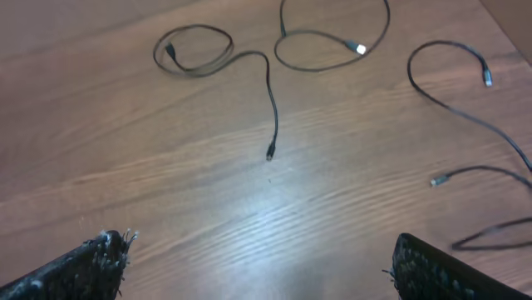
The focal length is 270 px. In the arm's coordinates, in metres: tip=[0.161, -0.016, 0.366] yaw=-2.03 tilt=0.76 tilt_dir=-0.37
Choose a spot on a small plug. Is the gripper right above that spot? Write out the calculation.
Small plug: pixel (272, 153)
Spot straight below the gripper: (285, 243)
Gap right in the picture ~ -0.021 m
Gap up in the picture ~ 0.157 m
Picture right, in the arm's axes = (cos(yaw), sin(yaw)) = (cos(-2.03), sin(-2.03)) = (-0.443, -0.896)
Picture up, in the arm's axes = (-sin(yaw), cos(yaw)) = (0.896, -0.443)
Move = gap right * picture right + gap up * picture up = -0.021 * (-0.443, -0.896) + 0.157 * (0.896, -0.443) = (0.150, -0.051) m
New position = tip + move = (0.161, -0.016) + (0.150, -0.051) = (0.311, -0.067) m
Length of the move = sqrt(0.150**2 + (-0.051)**2) = 0.158 m
Lined up (within 0.02 m)? 0.158 >= 0.02, so no
